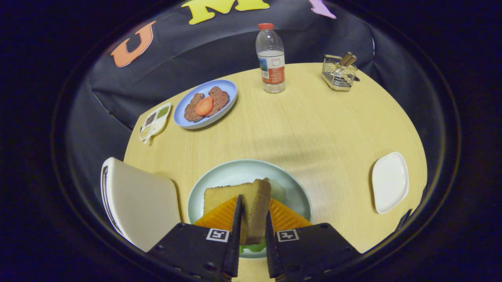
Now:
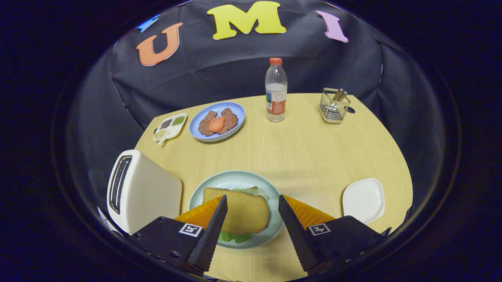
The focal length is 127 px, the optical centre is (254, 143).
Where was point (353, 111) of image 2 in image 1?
[358, 79]
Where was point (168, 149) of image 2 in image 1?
[155, 147]
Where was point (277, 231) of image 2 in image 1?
hidden
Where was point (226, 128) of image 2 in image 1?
[216, 108]
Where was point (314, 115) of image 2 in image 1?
[318, 84]
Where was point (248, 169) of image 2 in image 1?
[252, 155]
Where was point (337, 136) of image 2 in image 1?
[349, 105]
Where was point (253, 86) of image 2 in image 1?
[241, 62]
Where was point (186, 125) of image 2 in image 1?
[171, 115]
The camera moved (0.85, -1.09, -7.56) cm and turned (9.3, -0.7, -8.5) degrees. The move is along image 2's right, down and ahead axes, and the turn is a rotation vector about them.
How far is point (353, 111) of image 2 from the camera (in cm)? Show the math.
Same point in image 1: (358, 79)
Lens distortion: too large to triangulate
Depth ≈ 42.0 cm
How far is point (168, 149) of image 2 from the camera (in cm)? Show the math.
Same point in image 1: (155, 147)
Lens distortion: too large to triangulate
Depth ≈ 38.5 cm
